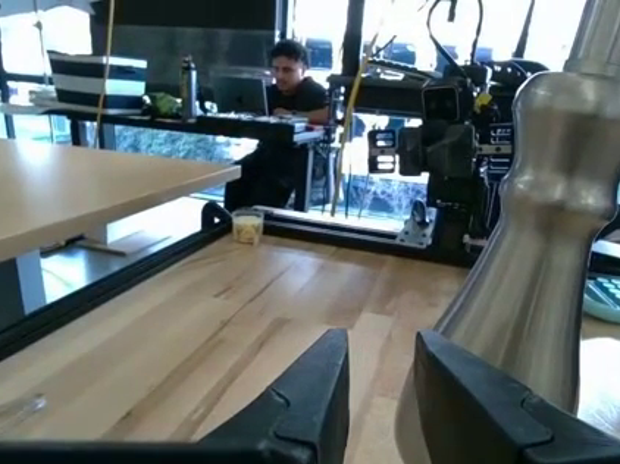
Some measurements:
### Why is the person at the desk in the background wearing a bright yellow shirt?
The shirt is actually dark, not bright yellow.

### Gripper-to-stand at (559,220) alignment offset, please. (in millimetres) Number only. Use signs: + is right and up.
+55, +23

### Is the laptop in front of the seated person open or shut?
The laptop is open.

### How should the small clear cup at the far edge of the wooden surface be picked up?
Gently by its sides, keeping it upright.

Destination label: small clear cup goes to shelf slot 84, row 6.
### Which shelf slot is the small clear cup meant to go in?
It is meant to go in shelf slot 84.

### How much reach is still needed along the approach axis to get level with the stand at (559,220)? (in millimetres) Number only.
34

